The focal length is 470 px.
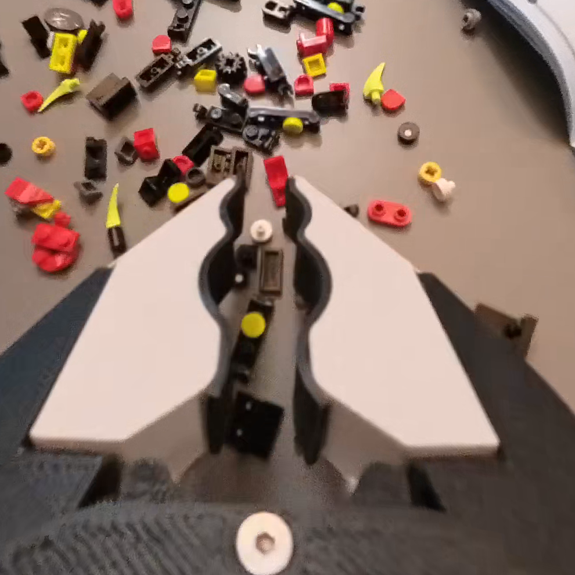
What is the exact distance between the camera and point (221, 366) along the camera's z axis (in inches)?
3.01

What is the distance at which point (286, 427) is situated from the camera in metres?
0.161

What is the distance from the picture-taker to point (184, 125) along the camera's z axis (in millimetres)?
183

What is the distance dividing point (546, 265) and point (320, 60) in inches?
4.53

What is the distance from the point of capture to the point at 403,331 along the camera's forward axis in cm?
8.4

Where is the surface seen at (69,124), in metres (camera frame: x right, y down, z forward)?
(-0.092, -0.070, 0.185)

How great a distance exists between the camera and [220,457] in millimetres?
160

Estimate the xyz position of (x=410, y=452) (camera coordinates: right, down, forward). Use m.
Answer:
(0.016, 0.021, 0.068)

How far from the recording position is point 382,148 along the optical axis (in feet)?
0.585

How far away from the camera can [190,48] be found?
19.0 cm

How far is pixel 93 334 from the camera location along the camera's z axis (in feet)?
0.263

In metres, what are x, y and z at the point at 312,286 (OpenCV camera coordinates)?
(0.005, -0.001, 0.106)

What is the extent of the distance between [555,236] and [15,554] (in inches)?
6.95

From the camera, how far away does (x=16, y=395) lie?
0.233 feet

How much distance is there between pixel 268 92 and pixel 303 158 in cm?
3.4
